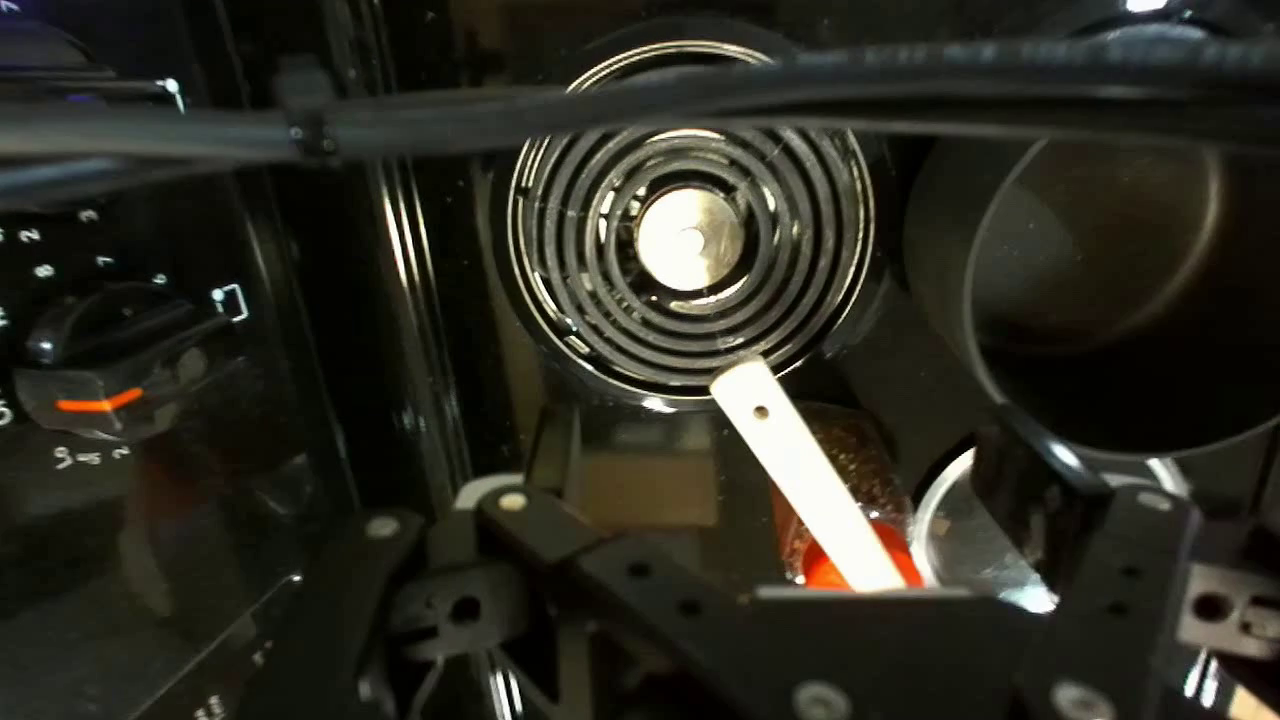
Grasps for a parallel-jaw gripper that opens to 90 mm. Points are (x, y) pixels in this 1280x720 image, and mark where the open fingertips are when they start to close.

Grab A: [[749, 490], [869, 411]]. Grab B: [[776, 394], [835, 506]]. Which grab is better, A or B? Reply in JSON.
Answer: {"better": "A", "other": "too_narrow"}

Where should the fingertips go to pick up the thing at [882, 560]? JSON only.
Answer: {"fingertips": [[746, 494], [875, 410]]}

